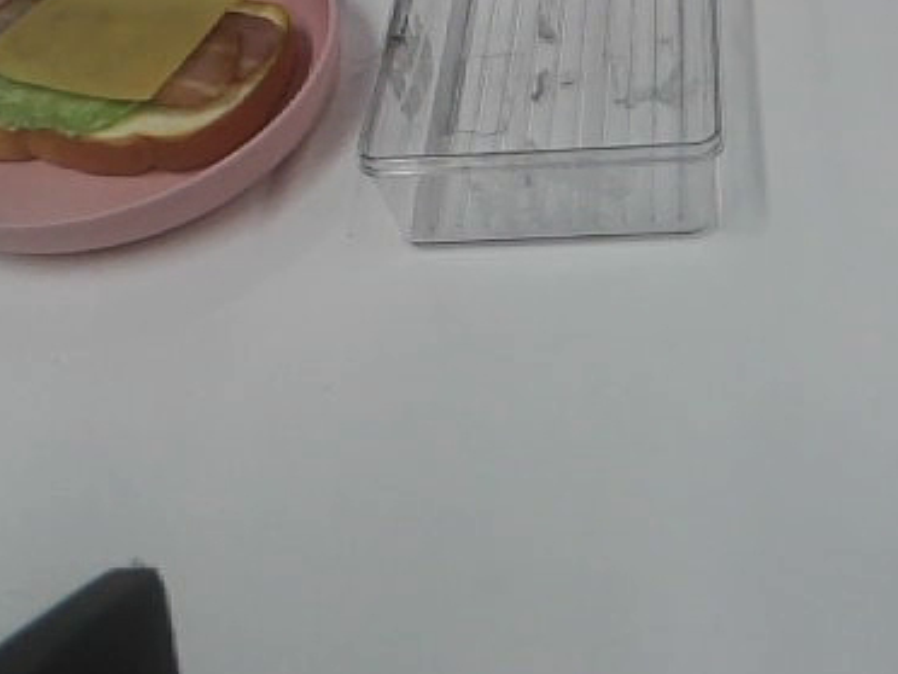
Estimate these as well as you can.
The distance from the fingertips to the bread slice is 42.1 cm.
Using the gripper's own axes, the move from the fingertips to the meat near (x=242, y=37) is 14.7 cm to the left, 0.1 cm up and 42.4 cm forward.
